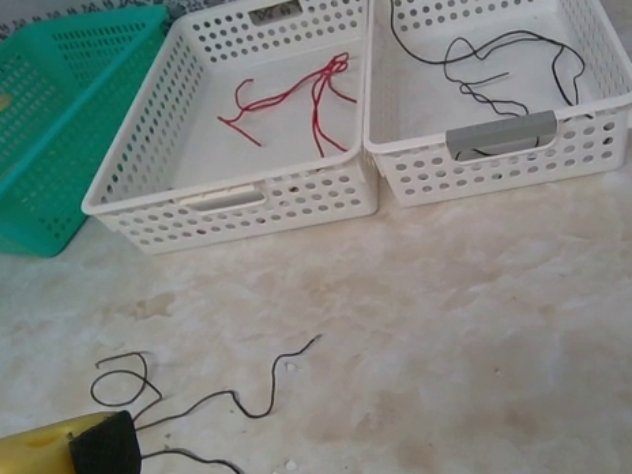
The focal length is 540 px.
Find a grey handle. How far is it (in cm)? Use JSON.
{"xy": [500, 134], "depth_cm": 39.1}
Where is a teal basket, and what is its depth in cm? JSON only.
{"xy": [71, 72], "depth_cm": 75.4}
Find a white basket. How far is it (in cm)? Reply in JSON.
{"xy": [237, 199], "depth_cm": 44.8}
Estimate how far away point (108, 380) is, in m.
0.437
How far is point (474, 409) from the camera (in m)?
0.348
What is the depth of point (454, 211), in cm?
46.1
